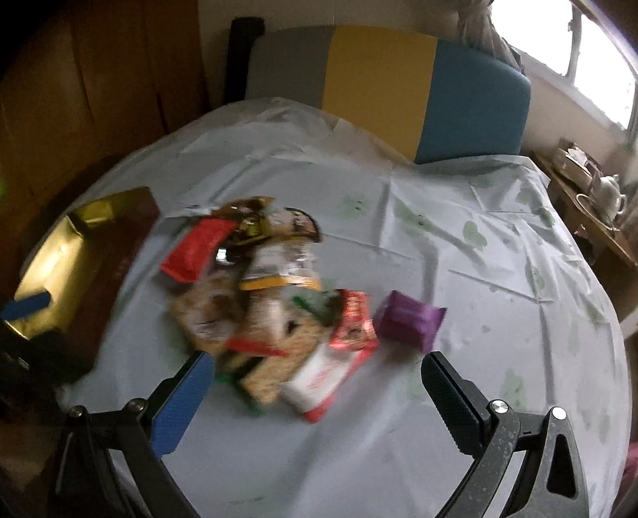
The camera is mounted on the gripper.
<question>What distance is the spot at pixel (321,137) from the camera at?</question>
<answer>Approx. 76.7 centimeters.</answer>
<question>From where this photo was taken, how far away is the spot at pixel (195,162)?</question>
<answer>Approx. 45.9 centimeters.</answer>
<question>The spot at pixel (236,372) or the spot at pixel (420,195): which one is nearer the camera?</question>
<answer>The spot at pixel (236,372).</answer>
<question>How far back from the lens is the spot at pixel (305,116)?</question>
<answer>Approx. 78.6 centimeters.</answer>
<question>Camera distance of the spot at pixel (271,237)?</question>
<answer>Approx. 27.0 centimeters.</answer>
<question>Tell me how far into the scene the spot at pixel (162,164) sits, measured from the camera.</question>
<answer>Approx. 47.2 centimeters.</answer>
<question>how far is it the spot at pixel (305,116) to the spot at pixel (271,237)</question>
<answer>Approx. 71.2 centimeters.</answer>
